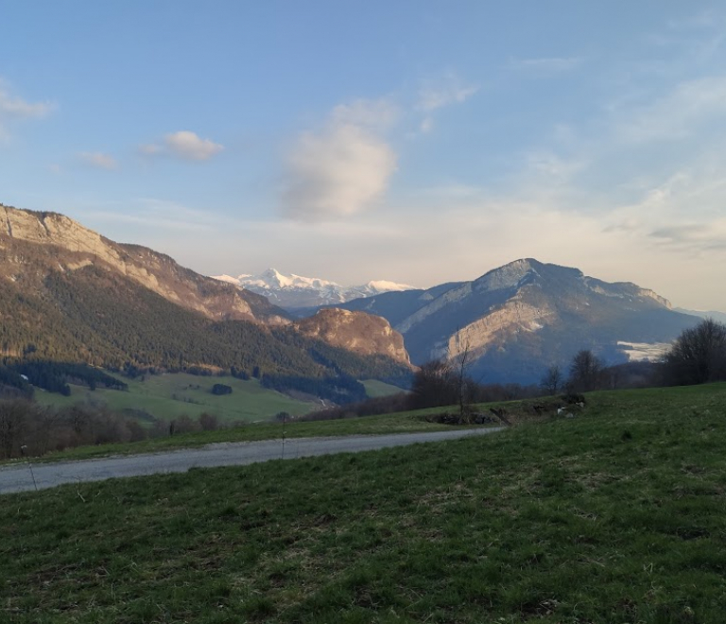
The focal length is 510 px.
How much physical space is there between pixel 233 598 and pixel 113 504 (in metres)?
9.07

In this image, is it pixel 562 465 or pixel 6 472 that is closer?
pixel 562 465

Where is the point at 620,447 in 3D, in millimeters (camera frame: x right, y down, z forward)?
(8507, 4480, 16797)

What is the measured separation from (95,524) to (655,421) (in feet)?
69.8

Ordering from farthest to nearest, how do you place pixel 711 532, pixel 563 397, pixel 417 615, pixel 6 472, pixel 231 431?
pixel 563 397 > pixel 231 431 > pixel 6 472 > pixel 711 532 > pixel 417 615

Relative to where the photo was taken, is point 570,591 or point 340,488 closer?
point 570,591

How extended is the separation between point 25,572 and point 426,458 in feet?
41.3

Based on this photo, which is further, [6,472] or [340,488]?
[6,472]

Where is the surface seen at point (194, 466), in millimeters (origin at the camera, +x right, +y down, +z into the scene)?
(-7185, 6581, 21656)

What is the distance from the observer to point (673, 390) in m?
49.4

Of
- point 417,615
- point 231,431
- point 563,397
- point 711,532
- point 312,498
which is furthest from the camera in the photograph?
point 563,397

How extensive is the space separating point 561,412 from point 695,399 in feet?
30.2

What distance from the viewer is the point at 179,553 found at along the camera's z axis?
1141 centimetres

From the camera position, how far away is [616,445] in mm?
17250

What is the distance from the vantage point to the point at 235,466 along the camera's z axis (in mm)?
20781

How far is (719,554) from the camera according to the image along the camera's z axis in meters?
8.53

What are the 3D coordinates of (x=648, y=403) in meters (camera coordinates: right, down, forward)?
(22.61, 7.21, 40.22)

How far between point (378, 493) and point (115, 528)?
7.08 m

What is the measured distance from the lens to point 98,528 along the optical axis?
13.5 m

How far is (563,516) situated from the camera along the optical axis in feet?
35.8

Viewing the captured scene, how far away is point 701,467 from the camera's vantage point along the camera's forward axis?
13461 millimetres

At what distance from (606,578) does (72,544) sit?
12.0 m

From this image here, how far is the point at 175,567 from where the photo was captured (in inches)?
416
